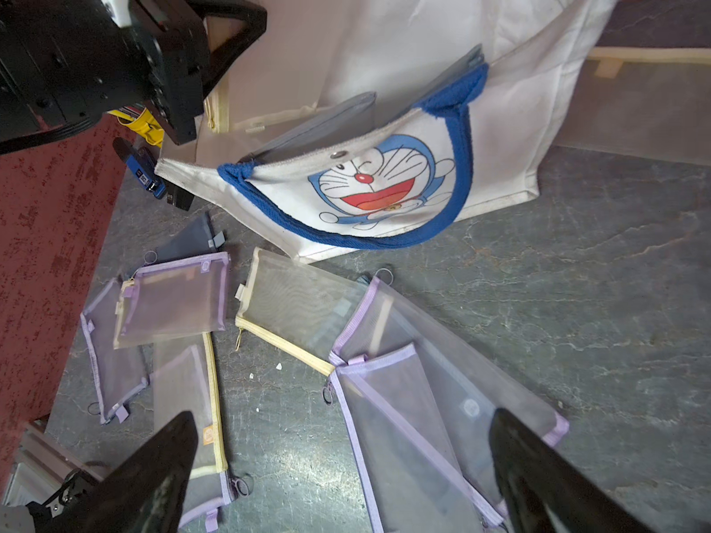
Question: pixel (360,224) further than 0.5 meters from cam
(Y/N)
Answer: N

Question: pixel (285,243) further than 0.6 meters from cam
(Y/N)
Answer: N

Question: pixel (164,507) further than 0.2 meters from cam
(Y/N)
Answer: N

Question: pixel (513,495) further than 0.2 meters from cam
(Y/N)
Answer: N

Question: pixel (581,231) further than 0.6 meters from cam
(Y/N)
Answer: N

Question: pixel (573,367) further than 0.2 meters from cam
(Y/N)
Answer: Y

